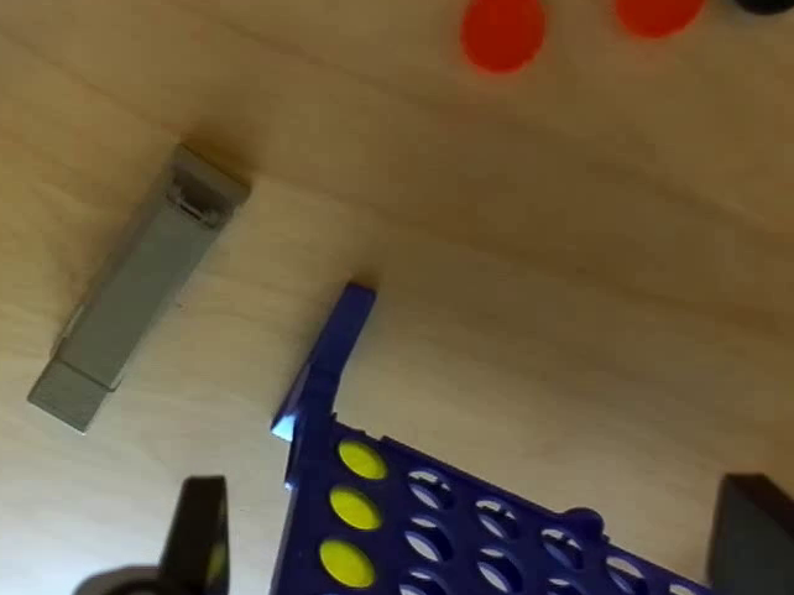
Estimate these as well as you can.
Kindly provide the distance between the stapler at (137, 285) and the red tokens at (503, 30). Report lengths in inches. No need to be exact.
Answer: ~7 inches
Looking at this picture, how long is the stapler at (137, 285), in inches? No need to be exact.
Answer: I'd say 5 inches.
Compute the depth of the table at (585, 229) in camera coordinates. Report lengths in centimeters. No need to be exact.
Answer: Looks like 39 centimeters.
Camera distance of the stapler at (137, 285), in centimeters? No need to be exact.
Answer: Roughly 39 centimeters.
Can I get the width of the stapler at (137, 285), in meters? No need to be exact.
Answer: It measures about 0.03 meters.
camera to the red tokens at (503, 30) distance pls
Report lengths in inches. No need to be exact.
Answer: 14 inches from the camera.
